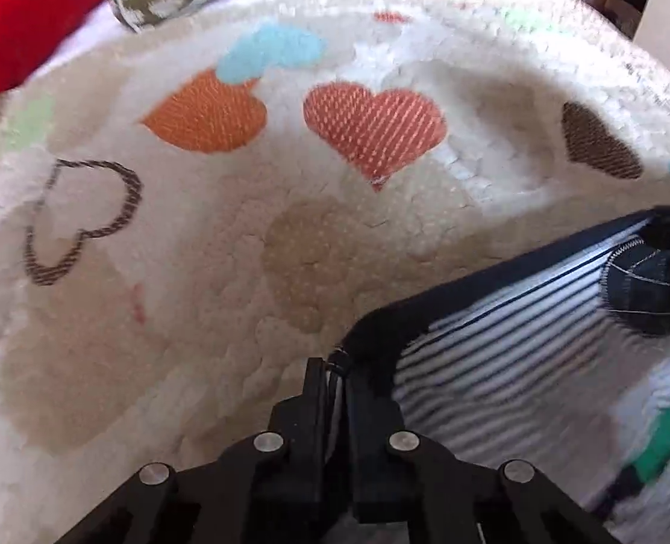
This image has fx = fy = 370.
### Along the viewing direction, how far away is the pants seen at (513, 346)? Tell me briefly.
Roughly 14 cm.

### Please report the distance between the lens and the cream quilt seen at (230, 239). Tell me briefly.
About 18 cm from the camera.

### Who's closer to the camera, the point at (262, 513) or the point at (235, 72)? Tell me briefly.
The point at (262, 513) is closer to the camera.

### Q: distance between the cream quilt seen at (230, 239) and the pants seen at (513, 346)? Tell me briefly.
I'd say 14 cm.

